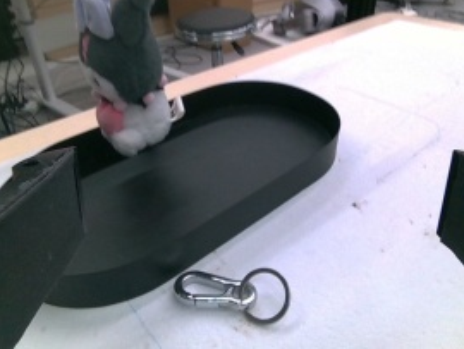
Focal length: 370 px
If a robot wrongly reported which side of the silver carabiner at (238, 296) the plush toy at (117, 43) is on, what did it report, left or right?
Answer: right
After a horizontal flip of the picture, which one should I tell a viewer is the rightmost, the silver carabiner at (238, 296) or the plush toy at (117, 43)?
Answer: the plush toy
Which has less clearance from the photo's bottom edge, the plush toy at (117, 43) or the silver carabiner at (238, 296)?
Answer: the silver carabiner
